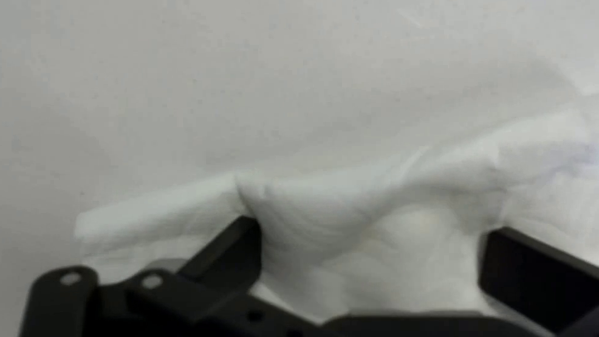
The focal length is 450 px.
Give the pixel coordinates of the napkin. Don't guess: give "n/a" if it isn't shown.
407,246
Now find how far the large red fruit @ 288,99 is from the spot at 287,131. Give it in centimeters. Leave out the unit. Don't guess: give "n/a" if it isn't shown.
n/a
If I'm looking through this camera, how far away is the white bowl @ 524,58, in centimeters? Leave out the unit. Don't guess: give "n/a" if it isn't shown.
n/a
